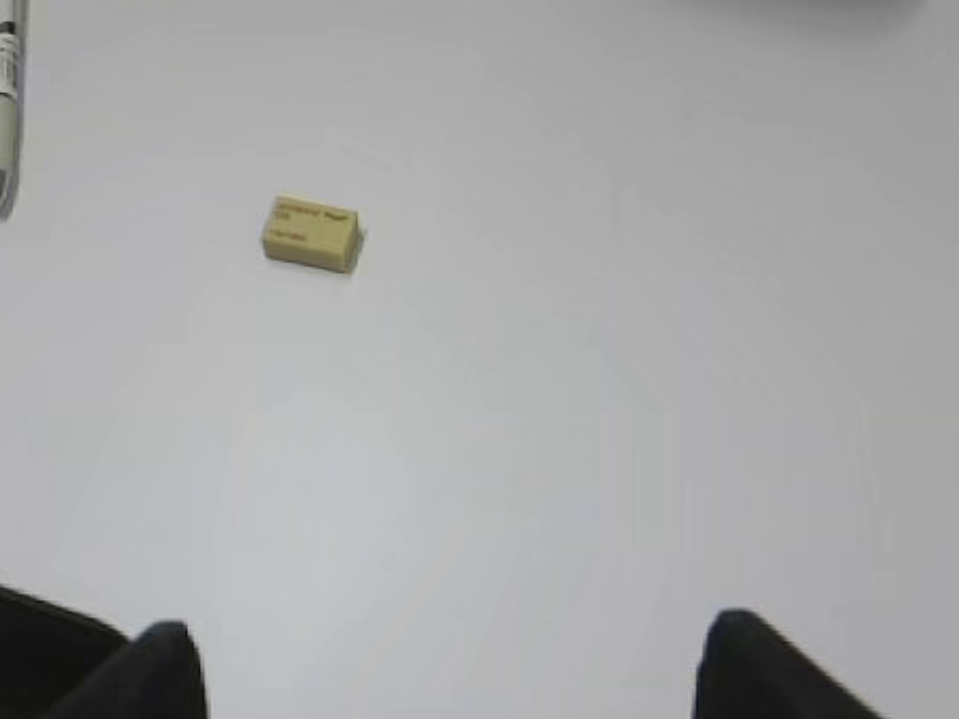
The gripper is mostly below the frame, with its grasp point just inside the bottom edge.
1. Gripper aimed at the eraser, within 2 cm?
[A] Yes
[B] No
[B] No
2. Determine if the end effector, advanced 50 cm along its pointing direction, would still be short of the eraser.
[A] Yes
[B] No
[B] No
